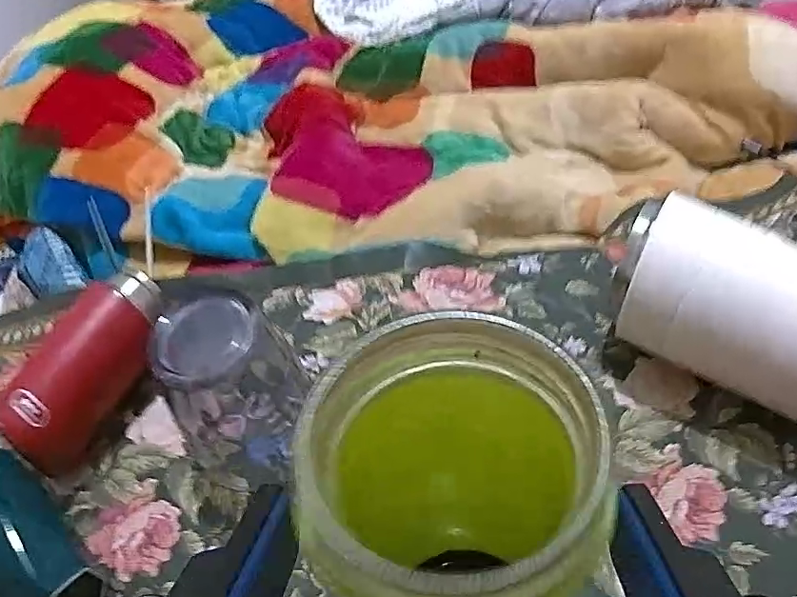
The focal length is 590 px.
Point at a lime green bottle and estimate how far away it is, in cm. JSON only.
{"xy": [488, 418], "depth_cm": 11.7}
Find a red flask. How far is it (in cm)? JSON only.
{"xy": [90, 358], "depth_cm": 27.3}
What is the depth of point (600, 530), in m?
0.097
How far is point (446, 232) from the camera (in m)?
0.505
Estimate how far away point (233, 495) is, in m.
0.272
